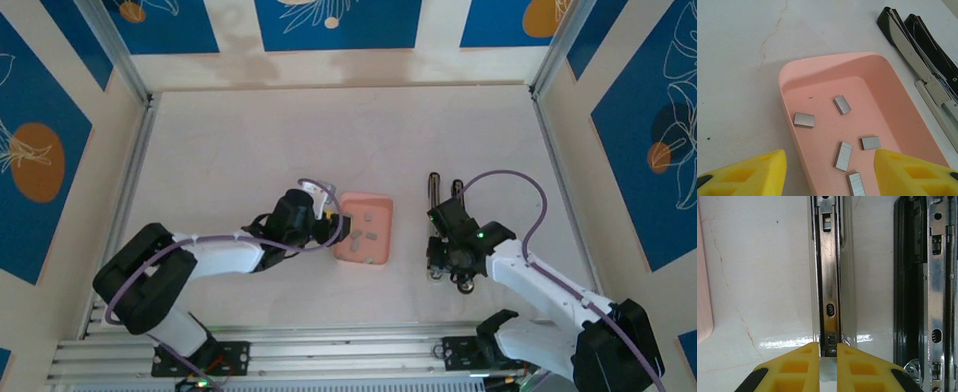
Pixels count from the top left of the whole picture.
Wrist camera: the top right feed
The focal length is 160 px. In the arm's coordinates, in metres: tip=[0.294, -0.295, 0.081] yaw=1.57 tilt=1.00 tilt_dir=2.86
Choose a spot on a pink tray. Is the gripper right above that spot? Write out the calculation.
Pink tray: pixel (831, 61)
Going straight down, the gripper lands at: (805, 166)
Error right in the image ≈ 0.013 m
Error up in the image ≈ 0.095 m
Image right, in the arm's axes = (cos(yaw), sin(yaw)) = (cos(1.57), sin(1.57)) = (0.001, 1.000)
Image up, in the arm's axes = (-sin(yaw), cos(yaw)) = (-1.000, 0.001)
Move = error right × image right + error up × image up = 0.013 × (0.001, 1.000) + 0.095 × (-1.000, 0.001) = (-0.095, 0.013) m
New position = tip + move = (0.294, -0.295) + (-0.095, 0.013) = (0.199, -0.282) m
Length of the move = √((-0.095)² + 0.013²) = 0.096 m
Lined up (within 0.02 m)? 0.096 ≥ 0.02, so no
